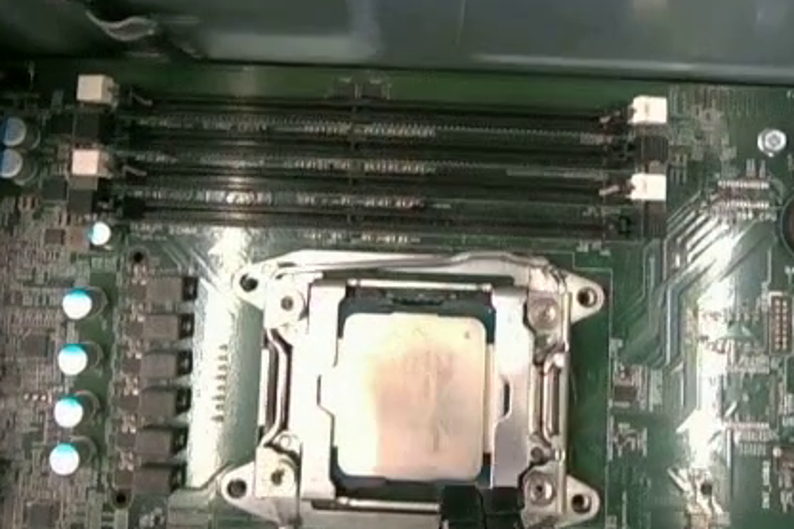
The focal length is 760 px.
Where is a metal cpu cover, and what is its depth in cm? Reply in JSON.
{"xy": [413, 375], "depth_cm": 20.1}
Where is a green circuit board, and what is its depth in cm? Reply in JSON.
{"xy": [745, 363], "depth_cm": 21.0}
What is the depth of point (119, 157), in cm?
20.3
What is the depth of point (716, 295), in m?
0.211
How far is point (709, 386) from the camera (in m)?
0.209
